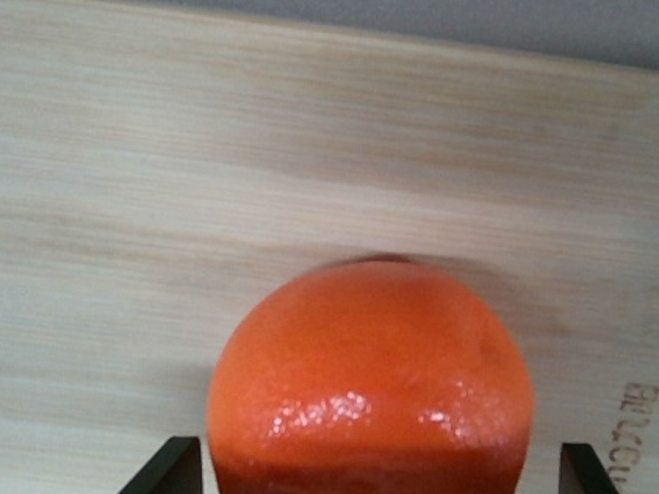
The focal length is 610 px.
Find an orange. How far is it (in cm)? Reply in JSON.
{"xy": [371, 404], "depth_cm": 11.8}
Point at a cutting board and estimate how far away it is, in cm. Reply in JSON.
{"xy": [130, 168], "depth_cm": 15.4}
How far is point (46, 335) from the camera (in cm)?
17.3
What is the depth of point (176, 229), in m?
0.160
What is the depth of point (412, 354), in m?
0.122
